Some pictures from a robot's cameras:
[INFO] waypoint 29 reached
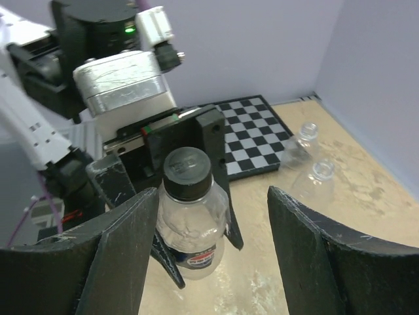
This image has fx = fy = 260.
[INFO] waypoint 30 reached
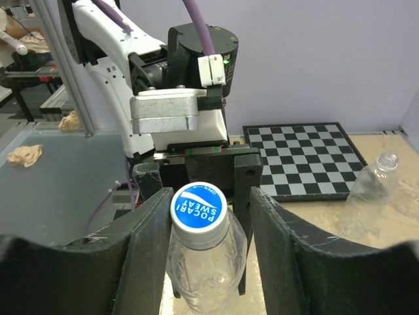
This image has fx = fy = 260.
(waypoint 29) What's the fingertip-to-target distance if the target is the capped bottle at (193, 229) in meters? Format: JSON {"value_m": 0.05}
